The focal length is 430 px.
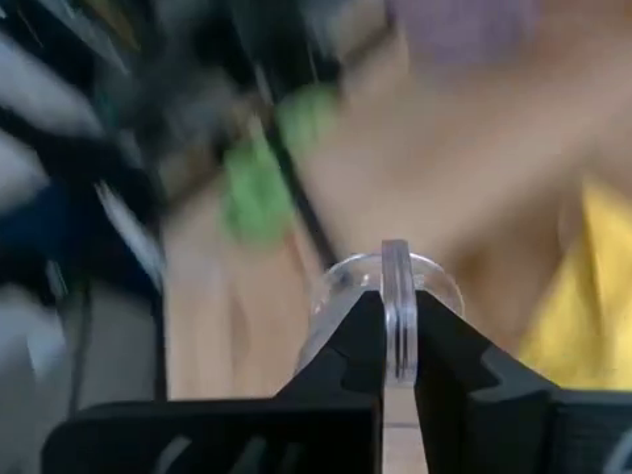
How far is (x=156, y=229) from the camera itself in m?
0.795

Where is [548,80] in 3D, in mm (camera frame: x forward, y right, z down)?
(255, 146, -98)

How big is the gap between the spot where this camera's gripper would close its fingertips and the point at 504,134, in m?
0.192

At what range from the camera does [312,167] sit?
35.6 centimetres

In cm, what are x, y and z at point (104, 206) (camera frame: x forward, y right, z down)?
(74.3, -34.8, -5.1)

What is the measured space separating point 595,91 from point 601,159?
163mm

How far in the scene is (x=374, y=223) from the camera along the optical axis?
0.283 metres

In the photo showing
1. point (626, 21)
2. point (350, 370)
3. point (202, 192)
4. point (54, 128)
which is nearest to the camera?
point (350, 370)

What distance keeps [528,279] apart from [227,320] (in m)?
0.363

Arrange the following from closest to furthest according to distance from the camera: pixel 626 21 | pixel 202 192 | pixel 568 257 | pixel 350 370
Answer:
1. pixel 350 370
2. pixel 626 21
3. pixel 568 257
4. pixel 202 192

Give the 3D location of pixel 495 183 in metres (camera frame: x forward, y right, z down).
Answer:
(0.238, 0.104, -0.031)

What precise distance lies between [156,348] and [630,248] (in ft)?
1.880

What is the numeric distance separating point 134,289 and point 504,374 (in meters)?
0.759

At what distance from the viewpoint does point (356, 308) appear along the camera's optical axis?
9.3 centimetres

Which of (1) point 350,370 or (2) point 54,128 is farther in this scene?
(2) point 54,128

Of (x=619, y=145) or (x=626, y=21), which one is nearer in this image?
(x=626, y=21)

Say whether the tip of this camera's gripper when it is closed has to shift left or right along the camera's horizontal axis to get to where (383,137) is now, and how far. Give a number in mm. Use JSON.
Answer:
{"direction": "right", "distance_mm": 31}

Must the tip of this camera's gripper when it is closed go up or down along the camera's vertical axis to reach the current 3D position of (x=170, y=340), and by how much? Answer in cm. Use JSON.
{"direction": "down", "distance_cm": 12.2}

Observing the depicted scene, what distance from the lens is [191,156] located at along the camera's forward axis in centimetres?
84.4

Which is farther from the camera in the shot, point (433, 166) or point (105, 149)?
point (105, 149)

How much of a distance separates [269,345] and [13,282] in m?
0.552

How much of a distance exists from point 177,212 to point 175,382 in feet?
1.140

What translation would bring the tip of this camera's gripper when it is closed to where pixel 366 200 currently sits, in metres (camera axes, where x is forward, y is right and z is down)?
(0.189, 0.014, -0.044)

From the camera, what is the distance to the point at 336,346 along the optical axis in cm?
7.4

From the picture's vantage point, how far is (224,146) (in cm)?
74.4

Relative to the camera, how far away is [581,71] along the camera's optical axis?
0.243m

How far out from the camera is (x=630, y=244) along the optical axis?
29.7 cm
